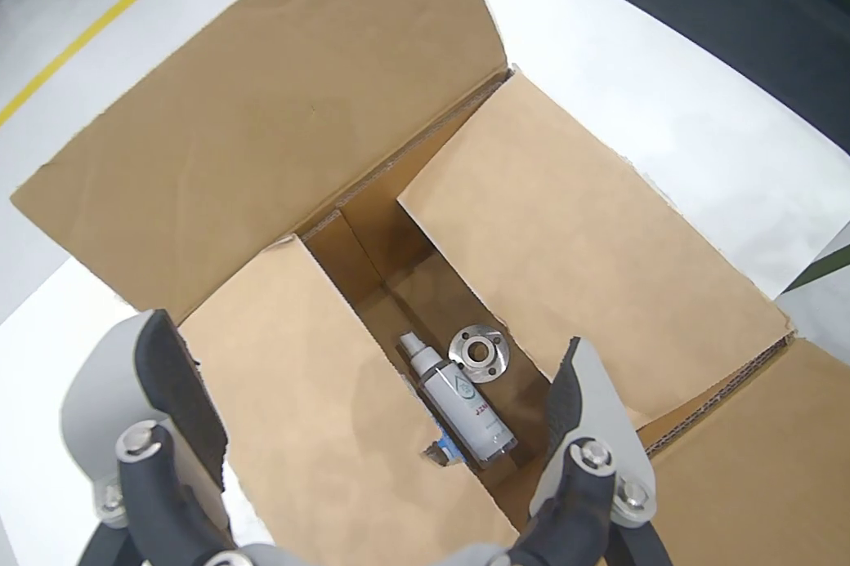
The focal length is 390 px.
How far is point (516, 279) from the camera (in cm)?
25.9
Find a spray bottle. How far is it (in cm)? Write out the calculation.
Pixel: (458, 401)
Edges: (406, 333), (499, 454)
Size in the image = sqrt((499 - 406)**2 + (454 - 333)**2) = 153 px
Real size ~ 13.4 cm
Depth = focal length * real size / size in the image = 390 * 13.4 / 153 = 34.2 cm
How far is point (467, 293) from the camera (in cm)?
39.7
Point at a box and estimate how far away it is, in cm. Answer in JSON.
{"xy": [261, 131], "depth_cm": 23.7}
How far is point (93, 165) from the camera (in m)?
0.220
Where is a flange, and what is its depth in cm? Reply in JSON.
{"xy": [479, 352], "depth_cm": 37.0}
